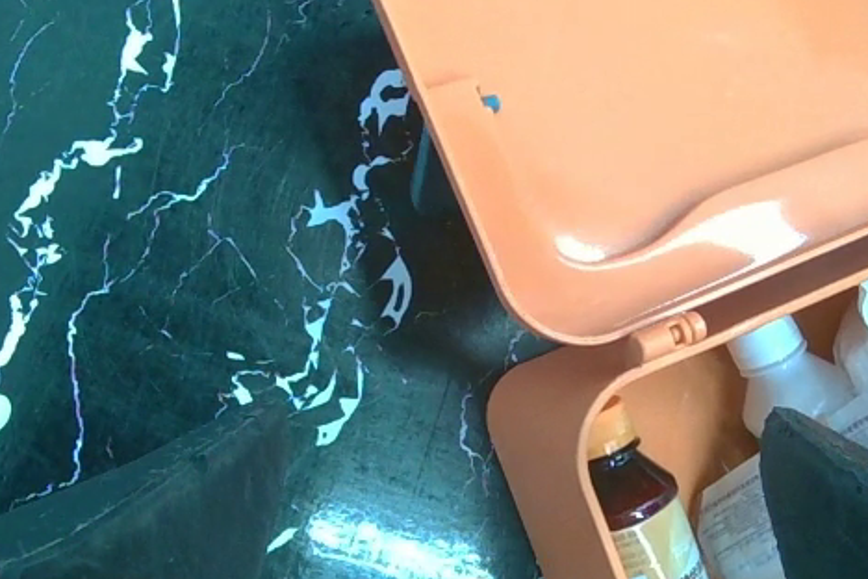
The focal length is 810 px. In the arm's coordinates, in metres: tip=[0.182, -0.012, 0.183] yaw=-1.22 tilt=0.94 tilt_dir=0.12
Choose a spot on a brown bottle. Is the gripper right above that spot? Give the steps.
Brown bottle: pixel (637, 487)
Where the gripper would land: (392, 383)
Offset right in the image ≈ 0.084 m
Offset up in the image ≈ -0.037 m
Image right, in the arm's axes = (cos(yaw), sin(yaw)) = (cos(-1.22), sin(-1.22)) = (0.344, -0.939)
Image up, in the arm's axes = (-sin(yaw), cos(yaw)) = (0.939, 0.344)
Move = offset right · image right + offset up · image up = 0.084 · (0.344, -0.939) + (-0.037) · (0.939, 0.344) = (-0.006, -0.092) m
New position = tip + move = (0.182, -0.012) + (-0.006, -0.092) = (0.176, -0.104) m
Distance to move = √((-0.006)² + (-0.092)²) = 0.092 m
Lined up (within 0.02 m)? 0.092 ≥ 0.02, so no
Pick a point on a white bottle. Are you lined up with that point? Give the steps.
White bottle: pixel (794, 381)
Where the gripper would land: (392, 383)
Offset right in the image ≈ 0.153 m
Offset up in the image ≈ 0.002 m
Image right, in the arm's axes = (cos(yaw), sin(yaw)) = (cos(-1.22), sin(-1.22)) = (0.344, -0.939)
Image up, in the arm's axes = (-sin(yaw), cos(yaw)) = (0.939, 0.344)
Move = offset right · image right + offset up · image up = 0.153 · (0.344, -0.939) + 0.002 · (0.939, 0.344) = (0.055, -0.143) m
New position = tip + move = (0.182, -0.012) + (0.055, -0.143) = (0.237, -0.155) m
Distance to move = √(0.055² + (-0.143)²) = 0.153 m
Lined up (within 0.02 m)? 0.153 ≥ 0.02, so no
